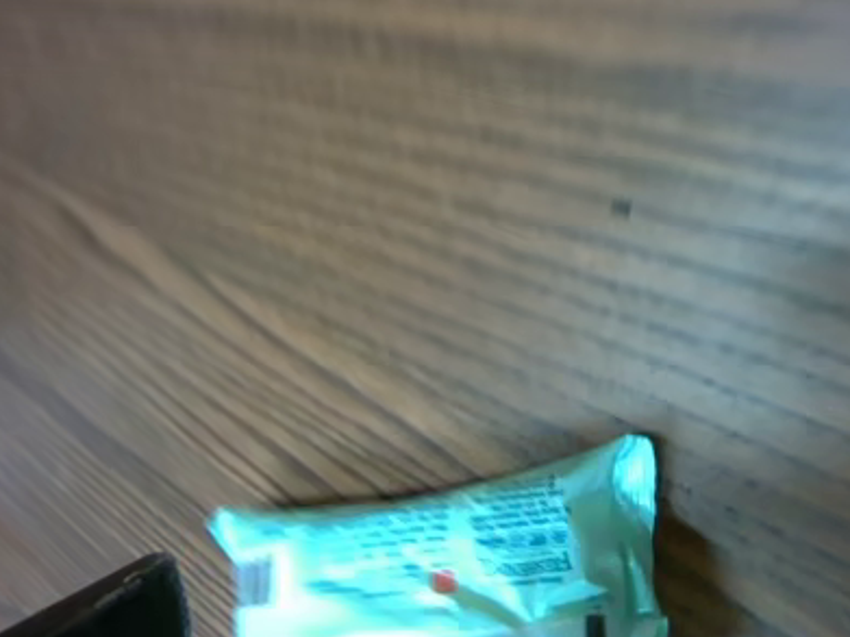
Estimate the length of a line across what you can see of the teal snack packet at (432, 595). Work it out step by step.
Physical size ≈ 10.3 cm
Opposite edges: (239, 609), (651, 581)
Size in pixels = √((651 − 239)² + (609 − 581)²) = 413 px
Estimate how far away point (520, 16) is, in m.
0.181
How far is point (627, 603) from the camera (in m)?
0.152
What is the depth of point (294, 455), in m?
0.217
